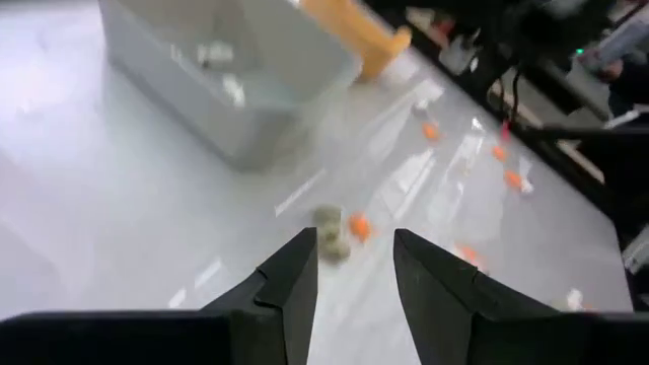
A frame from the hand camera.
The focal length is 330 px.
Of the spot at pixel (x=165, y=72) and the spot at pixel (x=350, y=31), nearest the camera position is the spot at pixel (x=165, y=72).
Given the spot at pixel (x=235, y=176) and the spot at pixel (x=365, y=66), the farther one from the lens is the spot at pixel (x=365, y=66).
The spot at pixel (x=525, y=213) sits 457 mm from the camera.
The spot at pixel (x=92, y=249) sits 193 mm from the camera.
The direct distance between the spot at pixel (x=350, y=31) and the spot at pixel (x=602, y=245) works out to 512 mm.
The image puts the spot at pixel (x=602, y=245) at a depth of 516 mm.
